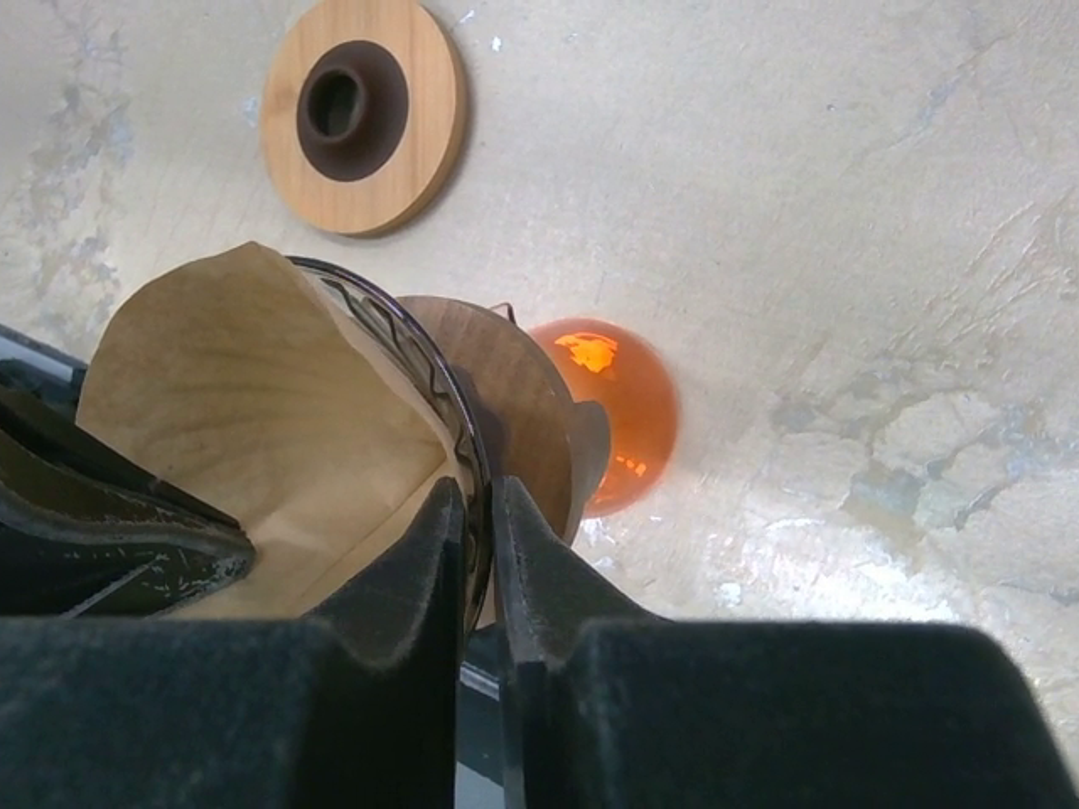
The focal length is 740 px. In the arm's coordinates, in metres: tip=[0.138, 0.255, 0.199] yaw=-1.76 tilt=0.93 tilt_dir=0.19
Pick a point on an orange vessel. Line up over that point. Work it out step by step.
Orange vessel: at (609, 366)
Where the gripper would land: (680, 429)
Offset right in the image ~ -0.025 m
Offset up in the image ~ 0.027 m
Image right, in the arm's axes = (cos(yaw), sin(yaw)) = (cos(-1.76), sin(-1.76)) = (-0.188, -0.982)
Image up, in the arm's axes = (-sin(yaw), cos(yaw)) = (0.982, -0.188)
Move = offset right * image right + offset up * image up = -0.025 * (-0.188, -0.982) + 0.027 * (0.982, -0.188) = (0.031, 0.019) m
New position = tip + move = (0.138, 0.255) + (0.031, 0.019) = (0.169, 0.274) m
Distance to move = sqrt(0.031**2 + 0.019**2) = 0.036 m
Lined up before the move (within 0.02 m)? 0.036 >= 0.02, so no
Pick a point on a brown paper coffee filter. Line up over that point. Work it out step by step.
Brown paper coffee filter: at (243, 391)
Where the gripper would land: (680, 429)
Offset right in the image ~ -0.072 m
Offset up in the image ~ 0.019 m
Image right, in the arm's axes = (cos(yaw), sin(yaw)) = (cos(-1.76), sin(-1.76)) = (-0.188, -0.982)
Image up, in the arm's axes = (-sin(yaw), cos(yaw)) = (0.982, -0.188)
Move = offset right * image right + offset up * image up = -0.072 * (-0.188, -0.982) + 0.019 * (0.982, -0.188) = (0.032, 0.067) m
New position = tip + move = (0.138, 0.255) + (0.032, 0.067) = (0.170, 0.322) m
Distance to move = sqrt(0.032**2 + 0.067**2) = 0.074 m
Lined up before the move (within 0.02 m)? 0.074 >= 0.02, so no
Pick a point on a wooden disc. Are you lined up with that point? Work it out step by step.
Wooden disc: at (361, 206)
Where the gripper would land: (680, 429)
Offset right in the image ~ -0.156 m
Offset up in the image ~ 0.109 m
Image right, in the arm's axes = (cos(yaw), sin(yaw)) = (cos(-1.76), sin(-1.76)) = (-0.188, -0.982)
Image up, in the arm's axes = (-sin(yaw), cos(yaw)) = (0.982, -0.188)
Move = offset right * image right + offset up * image up = -0.156 * (-0.188, -0.982) + 0.109 * (0.982, -0.188) = (0.136, 0.133) m
New position = tip + move = (0.138, 0.255) + (0.136, 0.133) = (0.274, 0.388) m
Distance to move = sqrt(0.136**2 + 0.133**2) = 0.190 m
Lined up (within 0.02 m)? 0.190 >= 0.02, so no
